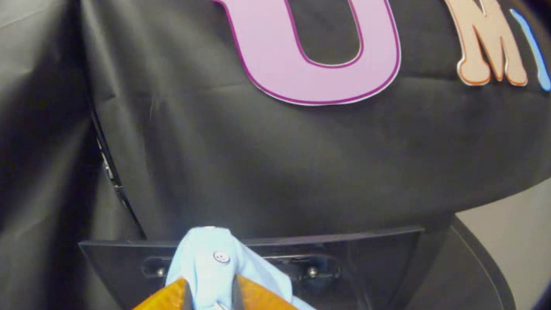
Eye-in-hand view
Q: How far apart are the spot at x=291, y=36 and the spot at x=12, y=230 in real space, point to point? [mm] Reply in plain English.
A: A string stretched from the spot at x=291, y=36 to the spot at x=12, y=230 would measure 532 mm.
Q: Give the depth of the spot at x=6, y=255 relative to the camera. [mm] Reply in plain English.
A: The distance between the camera and the spot at x=6, y=255 comes out to 159 mm.
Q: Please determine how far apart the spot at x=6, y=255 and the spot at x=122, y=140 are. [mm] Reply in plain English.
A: The straight-line distance between the spot at x=6, y=255 and the spot at x=122, y=140 is 290 mm.
